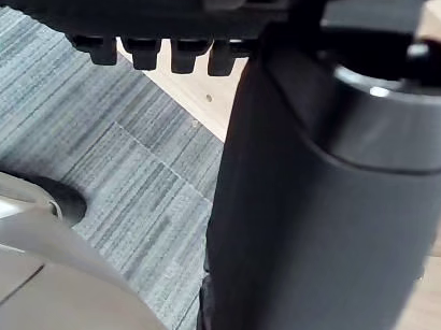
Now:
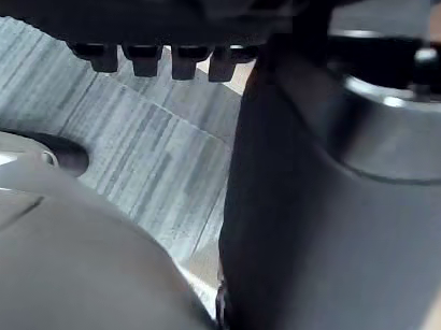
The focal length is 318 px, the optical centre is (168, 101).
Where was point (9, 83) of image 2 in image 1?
[24, 122]
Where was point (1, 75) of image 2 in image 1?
[19, 113]
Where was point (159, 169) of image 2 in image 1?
[156, 232]
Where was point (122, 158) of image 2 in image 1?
[120, 215]
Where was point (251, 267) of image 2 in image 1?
on the gripper
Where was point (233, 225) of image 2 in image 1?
on the gripper
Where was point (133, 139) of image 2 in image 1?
[135, 196]
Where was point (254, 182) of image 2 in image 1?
on the gripper
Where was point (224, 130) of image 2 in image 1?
hidden
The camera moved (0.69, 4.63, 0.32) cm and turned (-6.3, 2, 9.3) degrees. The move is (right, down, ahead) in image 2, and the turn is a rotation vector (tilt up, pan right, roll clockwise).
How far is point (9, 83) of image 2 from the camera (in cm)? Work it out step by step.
In image 1: (24, 122)
Lens distortion: small
Corrected for the turn = (24, 122) rotated by (6.3, -2, -9.3) degrees = (14, 111)
Disparity in y = 111 - 83 = 28 px
Pixels from centre = 111 - 101 = 10 px
Depth = (focal length · move down - pixels from centre · move ahead) / disparity = (318 · 4.63 - 10 · 0.32) / 28 = (1472.34 - 3.2) / 28 = 1469.14 / 28 = 52.5 cm
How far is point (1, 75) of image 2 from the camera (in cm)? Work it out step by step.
In image 1: (19, 113)
Lens distortion: small
Corrected for the turn = (19, 113) rotated by (6.3, -2, -9.3) degrees = (7, 103)
Disparity in y = 103 - 75 = 28 px
Pixels from centre = 103 - 101 = 2 px
Depth = (focal length · move down - pixels from centre · move ahead) / disparity = (318 · 4.63 - 2 · 0.32) / 28 = (1472.34 - 0.64) / 28 = 1471.7 / 28 = 52.6 cm
